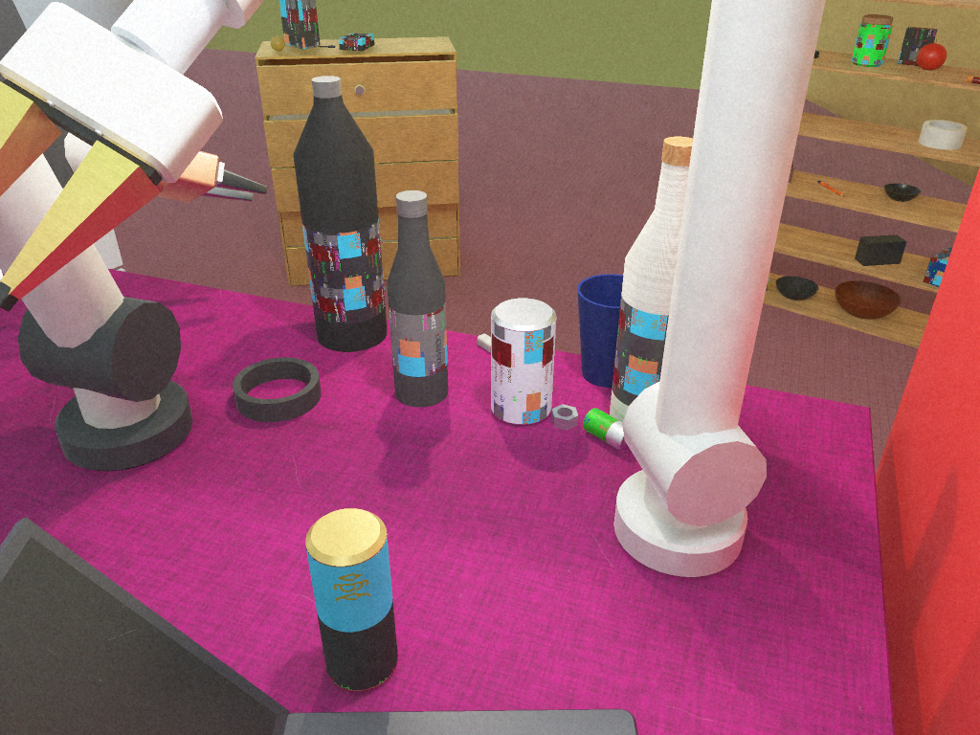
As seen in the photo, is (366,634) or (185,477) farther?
(185,477)

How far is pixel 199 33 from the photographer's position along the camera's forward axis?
0.49 m

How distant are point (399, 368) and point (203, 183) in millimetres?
306

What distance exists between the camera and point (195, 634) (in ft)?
2.04

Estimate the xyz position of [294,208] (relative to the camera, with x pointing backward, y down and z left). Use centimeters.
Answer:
(-234.9, -46.7, 57.4)

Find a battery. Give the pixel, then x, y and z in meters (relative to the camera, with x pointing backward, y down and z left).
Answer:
(605, 429), at (-0.812, 0.063, -0.117)

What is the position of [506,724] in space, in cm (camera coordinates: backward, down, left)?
(-54.4, 24.3, -1.1)

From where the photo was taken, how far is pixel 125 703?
44.8 cm

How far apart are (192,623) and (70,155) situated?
0.52m

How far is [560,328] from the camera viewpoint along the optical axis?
2347 millimetres

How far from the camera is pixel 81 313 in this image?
707mm

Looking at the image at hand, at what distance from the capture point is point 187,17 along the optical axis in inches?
19.03

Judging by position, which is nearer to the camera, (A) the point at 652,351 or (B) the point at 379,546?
(B) the point at 379,546

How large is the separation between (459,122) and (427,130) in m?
2.01

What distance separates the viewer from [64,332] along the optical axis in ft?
2.34

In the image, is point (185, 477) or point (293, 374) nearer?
point (185, 477)

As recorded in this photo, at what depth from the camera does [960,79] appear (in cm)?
196.7

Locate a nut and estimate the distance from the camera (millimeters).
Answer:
(565,417), 840 millimeters

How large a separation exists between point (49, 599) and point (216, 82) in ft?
16.54
